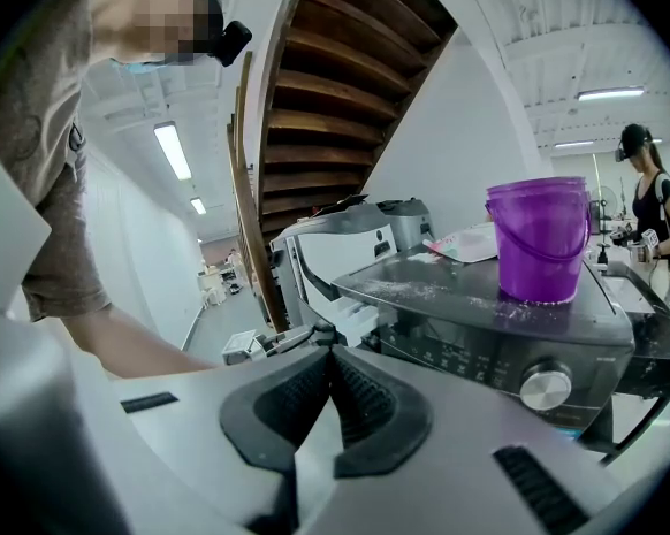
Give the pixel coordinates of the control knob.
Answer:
(545,388)

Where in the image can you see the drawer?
(352, 316)

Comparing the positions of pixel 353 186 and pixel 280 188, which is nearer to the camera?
pixel 280 188

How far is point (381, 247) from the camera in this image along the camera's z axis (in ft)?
2.653

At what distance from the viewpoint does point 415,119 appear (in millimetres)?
1134

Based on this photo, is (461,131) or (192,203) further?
(192,203)

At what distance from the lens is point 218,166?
229.6 centimetres

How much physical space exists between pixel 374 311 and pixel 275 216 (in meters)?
1.716

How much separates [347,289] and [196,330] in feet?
9.819

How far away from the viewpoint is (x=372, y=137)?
1.362m

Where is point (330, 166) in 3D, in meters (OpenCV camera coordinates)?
(-0.038, -0.969, 1.516)

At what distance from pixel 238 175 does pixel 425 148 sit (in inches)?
66.82

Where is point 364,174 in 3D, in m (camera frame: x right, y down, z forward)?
(0.330, -1.046, 1.789)

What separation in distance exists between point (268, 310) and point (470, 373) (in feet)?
5.728

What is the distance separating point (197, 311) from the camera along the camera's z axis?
2.670m

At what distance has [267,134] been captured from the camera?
94.6 centimetres

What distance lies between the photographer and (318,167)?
1479 millimetres

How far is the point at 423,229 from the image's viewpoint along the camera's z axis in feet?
4.029

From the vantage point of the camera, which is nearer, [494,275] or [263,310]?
[494,275]
